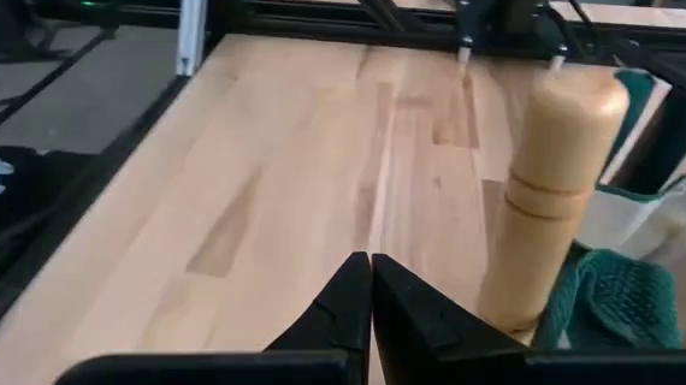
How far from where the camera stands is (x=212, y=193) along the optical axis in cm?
32.5

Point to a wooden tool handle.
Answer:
[560,188]

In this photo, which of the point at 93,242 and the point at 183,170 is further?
the point at 183,170

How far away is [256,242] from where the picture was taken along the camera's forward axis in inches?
11.44

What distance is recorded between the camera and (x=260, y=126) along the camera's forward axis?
15.21 inches

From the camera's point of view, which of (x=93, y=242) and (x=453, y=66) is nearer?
(x=93, y=242)

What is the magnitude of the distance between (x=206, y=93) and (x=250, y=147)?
4.34 inches

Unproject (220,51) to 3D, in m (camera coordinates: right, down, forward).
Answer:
(-0.154, -0.178, 0.490)

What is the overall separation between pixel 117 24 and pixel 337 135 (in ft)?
1.330

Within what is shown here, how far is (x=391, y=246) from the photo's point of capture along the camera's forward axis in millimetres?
290

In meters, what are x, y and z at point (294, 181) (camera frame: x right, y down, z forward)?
(-0.042, -0.010, 0.335)

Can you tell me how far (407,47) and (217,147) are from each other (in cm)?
27.6

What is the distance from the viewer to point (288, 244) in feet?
0.951

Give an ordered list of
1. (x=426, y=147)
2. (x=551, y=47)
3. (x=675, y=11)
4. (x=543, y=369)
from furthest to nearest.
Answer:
(x=675, y=11) > (x=551, y=47) > (x=426, y=147) > (x=543, y=369)

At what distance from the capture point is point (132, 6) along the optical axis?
537mm

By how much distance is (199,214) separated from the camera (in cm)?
30.9

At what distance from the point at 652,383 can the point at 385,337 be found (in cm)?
5.5

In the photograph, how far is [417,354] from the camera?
64 millimetres
